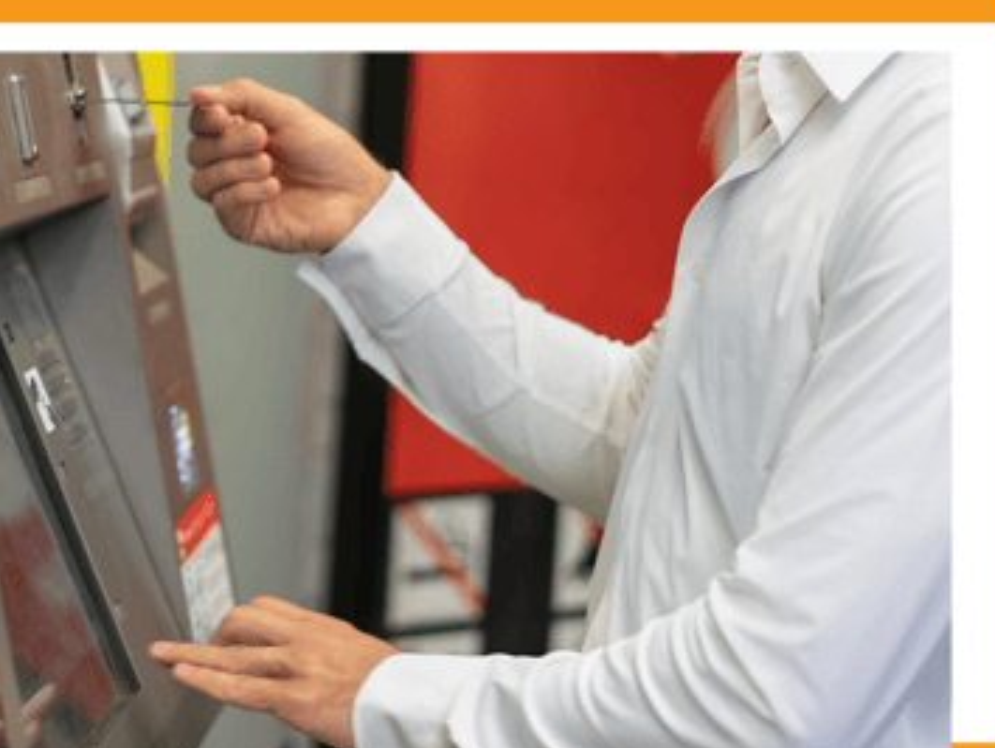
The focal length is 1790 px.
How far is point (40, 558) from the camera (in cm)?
114.5
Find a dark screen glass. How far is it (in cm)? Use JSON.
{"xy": [32, 563], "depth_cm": 113.2}
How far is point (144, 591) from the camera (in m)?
1.23
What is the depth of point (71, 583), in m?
1.18
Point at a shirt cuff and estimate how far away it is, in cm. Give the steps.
Position in the image: (392, 257)
Edge pixels: (327, 296), (442, 220)
Size in the image = √((442 − 327)² + (296 − 220)²) = 138 px
True size ≈ 10.4 cm
Depth = focal length × true size ÷ size in the image = 1790 × 10.4 ÷ 138 = 134.9 cm
